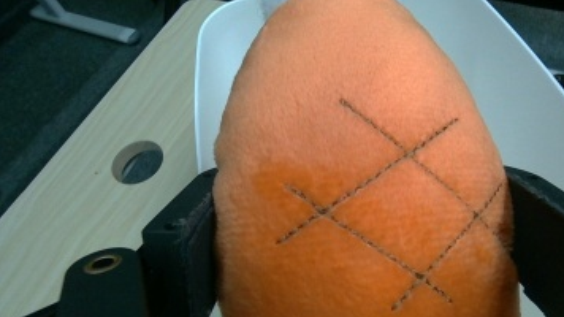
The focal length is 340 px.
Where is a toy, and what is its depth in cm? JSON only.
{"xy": [363, 179], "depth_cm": 6.7}
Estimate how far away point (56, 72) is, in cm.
123.9
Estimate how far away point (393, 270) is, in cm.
6.6
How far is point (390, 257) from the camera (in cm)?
6.7
